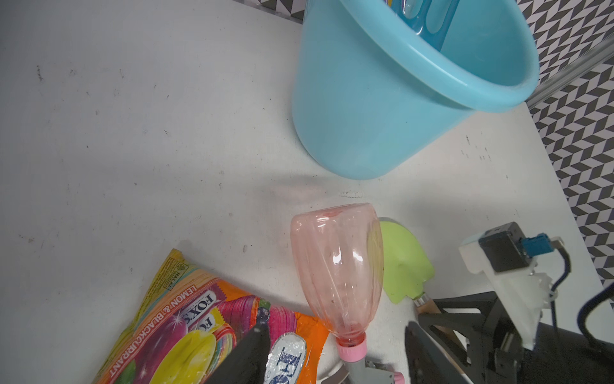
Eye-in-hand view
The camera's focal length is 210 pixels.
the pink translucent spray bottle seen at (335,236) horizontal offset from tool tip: Right: 0.5 inches.
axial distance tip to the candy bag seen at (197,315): 2.1 inches.
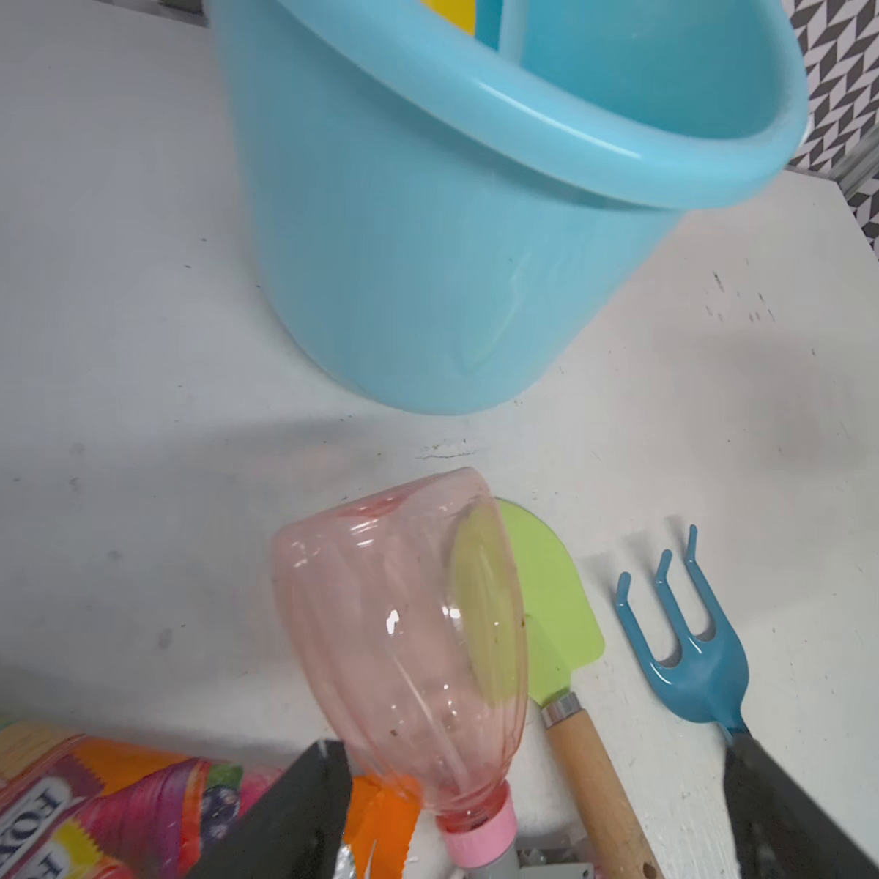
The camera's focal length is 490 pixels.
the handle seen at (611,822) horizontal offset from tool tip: Right: 1.8 inches.
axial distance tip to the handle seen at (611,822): 2.4 inches.
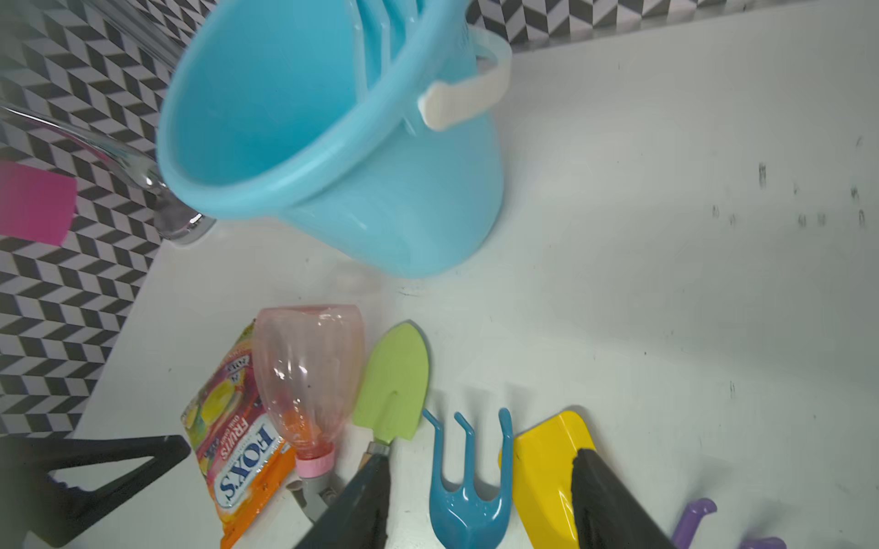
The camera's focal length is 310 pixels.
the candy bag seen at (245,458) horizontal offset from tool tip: Left: 8.2 inches.
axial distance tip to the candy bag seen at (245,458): 5.2 inches.
